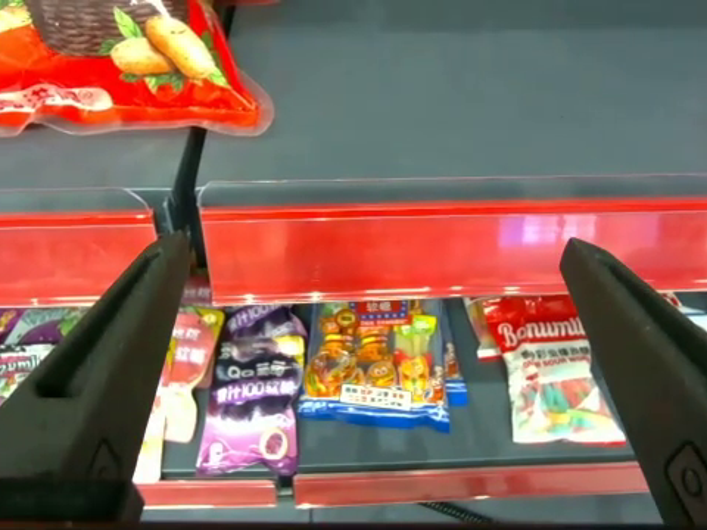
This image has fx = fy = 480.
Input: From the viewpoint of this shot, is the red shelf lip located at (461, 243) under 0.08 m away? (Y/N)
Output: N
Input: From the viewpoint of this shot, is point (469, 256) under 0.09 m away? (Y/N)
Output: N
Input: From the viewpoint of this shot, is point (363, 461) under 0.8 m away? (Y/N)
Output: Y
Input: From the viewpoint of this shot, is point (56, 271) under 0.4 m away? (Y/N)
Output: Y
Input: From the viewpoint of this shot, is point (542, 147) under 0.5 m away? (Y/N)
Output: Y
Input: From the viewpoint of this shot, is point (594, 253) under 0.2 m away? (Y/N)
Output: Y
